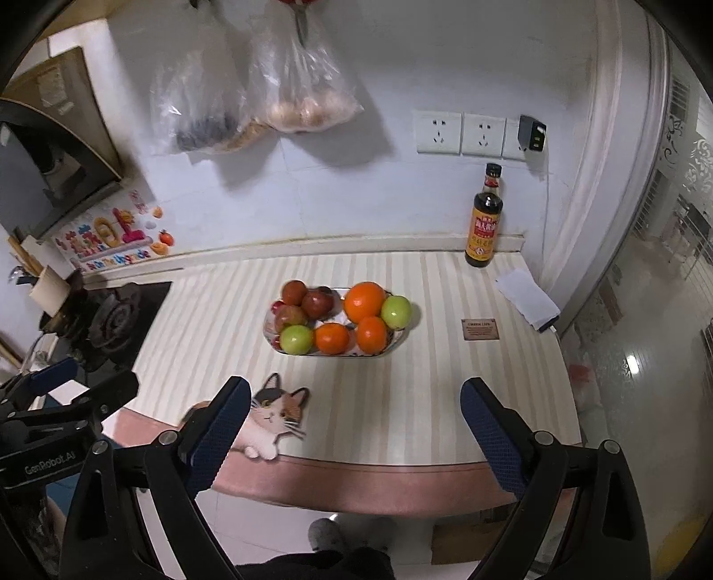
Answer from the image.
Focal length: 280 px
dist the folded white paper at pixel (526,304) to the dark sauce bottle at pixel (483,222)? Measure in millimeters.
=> Around 195 millimeters, point to point.
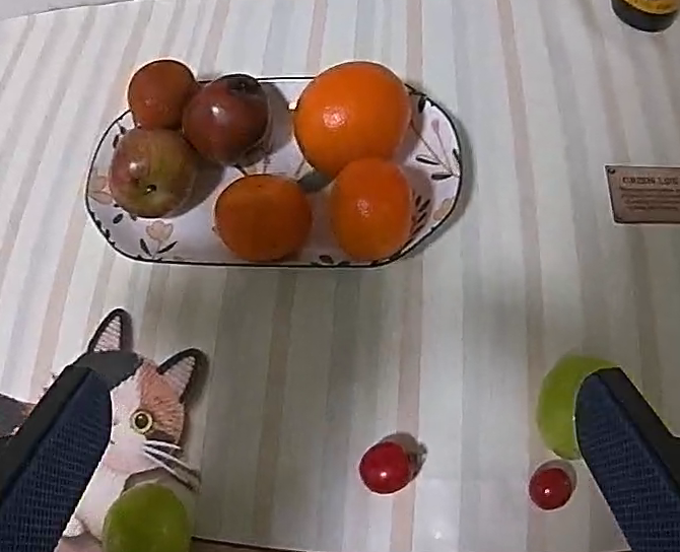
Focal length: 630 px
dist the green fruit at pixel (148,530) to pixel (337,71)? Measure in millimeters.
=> Around 313 millimeters, point to point.
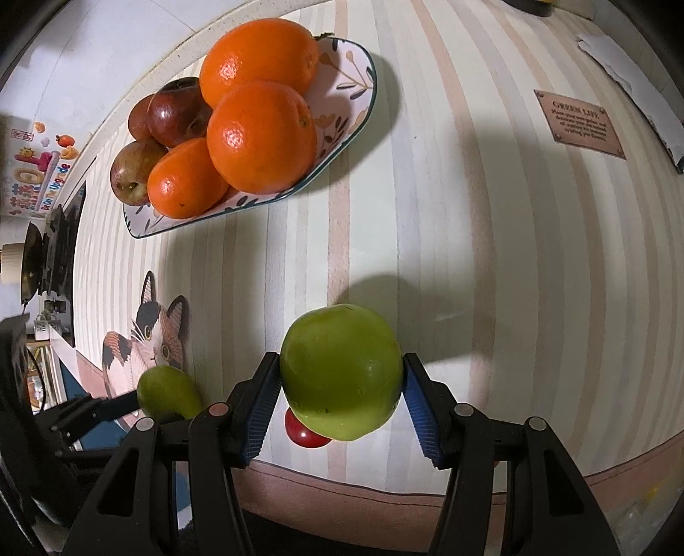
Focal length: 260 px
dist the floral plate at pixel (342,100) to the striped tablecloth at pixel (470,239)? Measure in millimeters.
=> Around 121 millimeters, point to point.
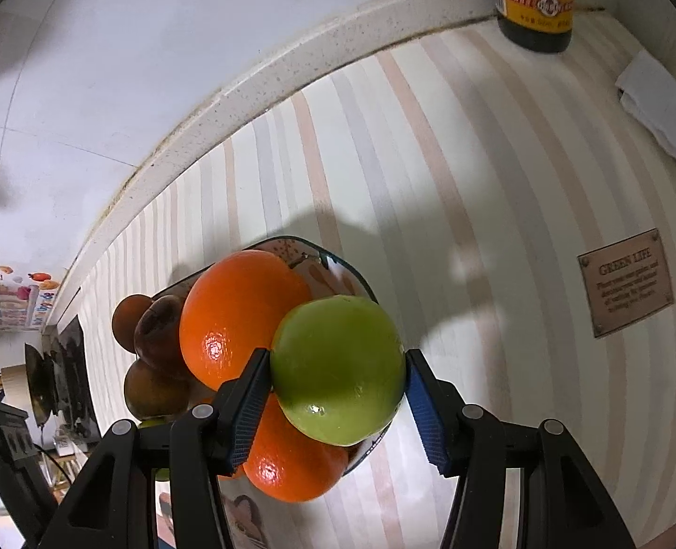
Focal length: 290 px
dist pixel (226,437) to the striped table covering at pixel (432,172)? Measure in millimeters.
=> Around 172 millimeters, point to point.
